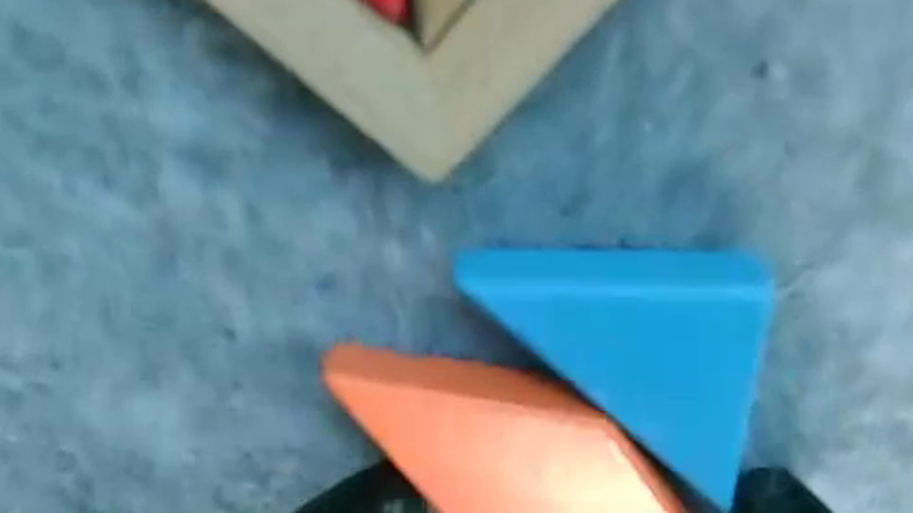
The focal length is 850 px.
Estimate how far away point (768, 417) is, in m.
0.11
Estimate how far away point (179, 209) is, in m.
0.10
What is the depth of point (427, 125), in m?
0.08
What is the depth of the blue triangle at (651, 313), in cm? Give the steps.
True size ≈ 2.1 cm
Opposite edges: (584, 392), (705, 251)
Size in the image = √((705 − 584)² + (392 − 251)²) = 186 px
Depth = focal length × true size / size in the image = 850 × 2.1 / 186 = 9.6 cm
